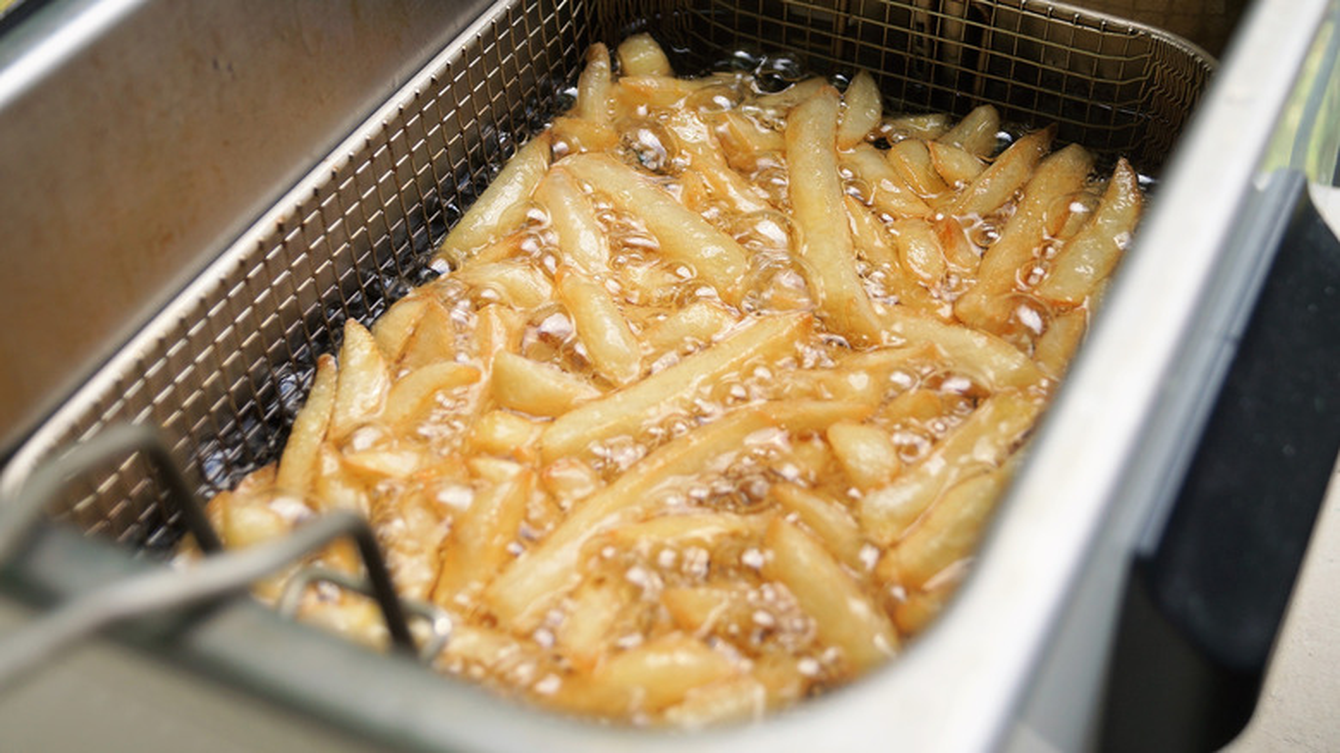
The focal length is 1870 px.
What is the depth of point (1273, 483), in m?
0.419
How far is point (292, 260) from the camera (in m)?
0.504
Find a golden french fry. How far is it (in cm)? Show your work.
Pixel: (607, 513)
Opposite edges: (493, 609), (751, 410)
Apparent size = √((751 − 493)² + (609 − 410)²) = 326 px
True size ≈ 7.6 cm
Distance from the camera = focal length × true size ÷ apparent size = 1870 × 7.6 ÷ 326 = 43.6 cm
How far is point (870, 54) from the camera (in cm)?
58.7
